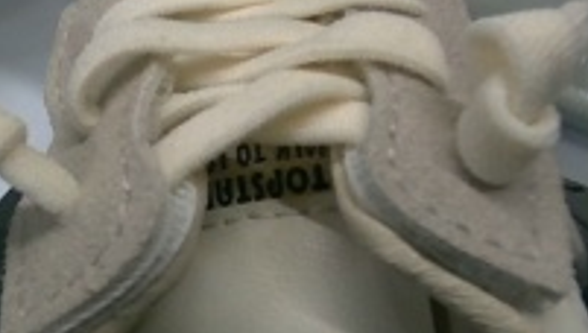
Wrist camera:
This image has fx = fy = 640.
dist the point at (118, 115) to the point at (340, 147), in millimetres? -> 22 millimetres
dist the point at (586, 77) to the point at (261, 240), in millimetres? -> 158 millimetres
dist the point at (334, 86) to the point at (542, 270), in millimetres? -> 25 millimetres
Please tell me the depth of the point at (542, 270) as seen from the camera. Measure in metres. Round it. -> 0.06 metres
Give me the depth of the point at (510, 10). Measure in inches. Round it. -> 8 inches
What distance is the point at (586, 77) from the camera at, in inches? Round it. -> 8 inches
